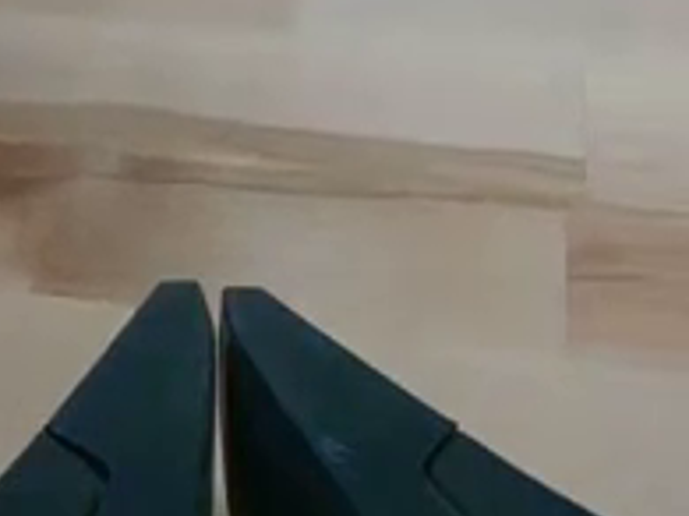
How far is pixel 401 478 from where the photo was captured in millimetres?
74

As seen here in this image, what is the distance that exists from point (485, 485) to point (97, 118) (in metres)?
0.271

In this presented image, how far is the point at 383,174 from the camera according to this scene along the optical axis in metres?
0.324

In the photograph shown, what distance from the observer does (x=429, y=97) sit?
0.334 metres

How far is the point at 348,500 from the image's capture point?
7.2 centimetres

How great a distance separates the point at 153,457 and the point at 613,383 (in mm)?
245

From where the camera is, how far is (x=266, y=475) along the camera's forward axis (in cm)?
9.0

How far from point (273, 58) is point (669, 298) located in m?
0.123

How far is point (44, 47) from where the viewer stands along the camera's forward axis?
1.101 feet

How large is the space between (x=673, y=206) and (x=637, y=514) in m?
0.081

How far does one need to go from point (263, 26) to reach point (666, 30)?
0.114 metres

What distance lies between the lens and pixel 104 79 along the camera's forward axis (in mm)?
333

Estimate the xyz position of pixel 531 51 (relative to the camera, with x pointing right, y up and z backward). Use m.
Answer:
(0.052, 0.060, -0.341)

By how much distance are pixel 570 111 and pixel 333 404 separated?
26.3 cm

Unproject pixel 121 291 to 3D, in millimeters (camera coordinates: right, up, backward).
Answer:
(-60, -9, -308)

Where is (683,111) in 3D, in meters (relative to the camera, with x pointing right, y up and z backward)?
(0.090, 0.041, -0.335)

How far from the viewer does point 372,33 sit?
0.342 metres

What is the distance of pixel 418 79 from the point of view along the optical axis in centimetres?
33.6
